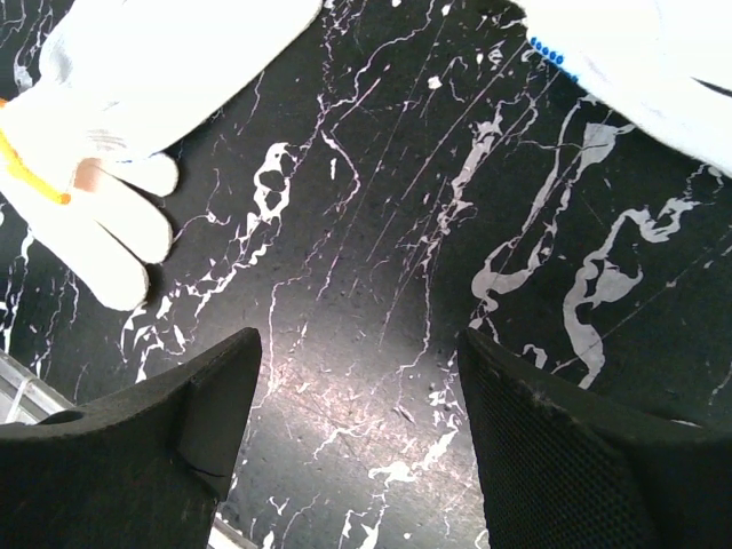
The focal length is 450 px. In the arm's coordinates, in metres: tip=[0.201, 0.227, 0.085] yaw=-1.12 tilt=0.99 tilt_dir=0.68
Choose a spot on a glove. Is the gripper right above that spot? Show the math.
Glove: pixel (652, 57)
Where the gripper would land: (410, 332)
Error right in the picture ~ 0.105 m
Error up in the picture ~ 0.113 m
Picture right, in the arm's axes = (cos(yaw), sin(yaw)) = (cos(-1.12), sin(-1.12)) = (0.436, -0.900)
Picture up, in the arm's axes = (-sin(yaw), cos(yaw)) = (0.900, 0.436)
Move = error right * picture right + error up * picture up = 0.105 * (0.436, -0.900) + 0.113 * (0.900, 0.436) = (0.147, -0.045) m
Target = tip + move = (0.201, 0.227) + (0.147, -0.045) = (0.348, 0.182) m
Distance to move = sqrt(0.147**2 + (-0.045)**2) = 0.154 m
Lined up (within 0.02 m)? 0.154 >= 0.02, so no
